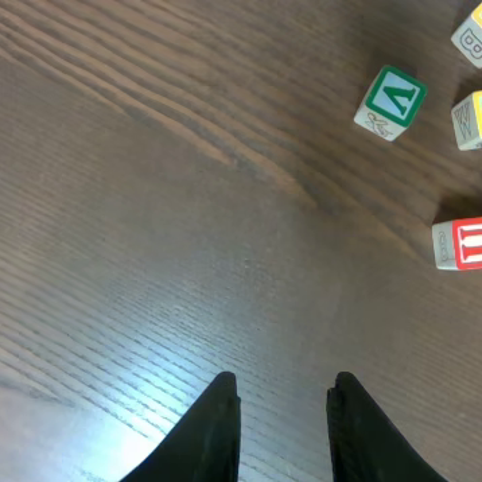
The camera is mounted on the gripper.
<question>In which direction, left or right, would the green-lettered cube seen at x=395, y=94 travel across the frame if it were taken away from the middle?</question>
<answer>right</answer>
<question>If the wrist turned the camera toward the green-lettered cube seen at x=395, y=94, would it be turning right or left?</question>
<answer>right</answer>
